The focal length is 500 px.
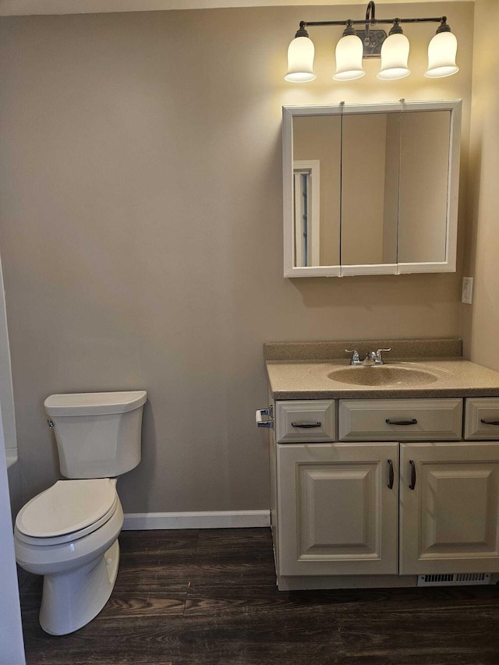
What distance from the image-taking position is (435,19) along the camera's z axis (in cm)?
216

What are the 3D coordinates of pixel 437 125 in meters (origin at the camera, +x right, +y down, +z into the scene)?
(0.83, -0.91, 2.21)

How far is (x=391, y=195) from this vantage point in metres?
2.25

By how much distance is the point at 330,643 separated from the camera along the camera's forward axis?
5.86 feet

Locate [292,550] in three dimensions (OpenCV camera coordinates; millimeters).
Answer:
(171, 861, 1973)

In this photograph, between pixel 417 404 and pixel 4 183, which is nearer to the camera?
pixel 417 404

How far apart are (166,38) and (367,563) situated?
2.39 metres

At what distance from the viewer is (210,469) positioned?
2.53 metres

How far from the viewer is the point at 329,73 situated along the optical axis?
7.37 ft

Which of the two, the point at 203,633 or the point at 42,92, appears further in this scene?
the point at 42,92

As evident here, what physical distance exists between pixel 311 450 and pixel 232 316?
2.60ft

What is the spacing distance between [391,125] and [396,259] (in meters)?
0.59

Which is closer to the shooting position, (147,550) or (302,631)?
(302,631)

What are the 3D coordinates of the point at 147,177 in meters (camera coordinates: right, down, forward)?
(-0.47, -0.72, 2.32)

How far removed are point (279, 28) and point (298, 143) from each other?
1.70ft

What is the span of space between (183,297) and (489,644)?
183 centimetres

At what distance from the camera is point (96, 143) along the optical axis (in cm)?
230

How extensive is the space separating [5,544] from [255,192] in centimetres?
177

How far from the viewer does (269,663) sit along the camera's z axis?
5.56ft

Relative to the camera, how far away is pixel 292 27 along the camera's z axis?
2.23 metres

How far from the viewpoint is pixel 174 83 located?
2266mm
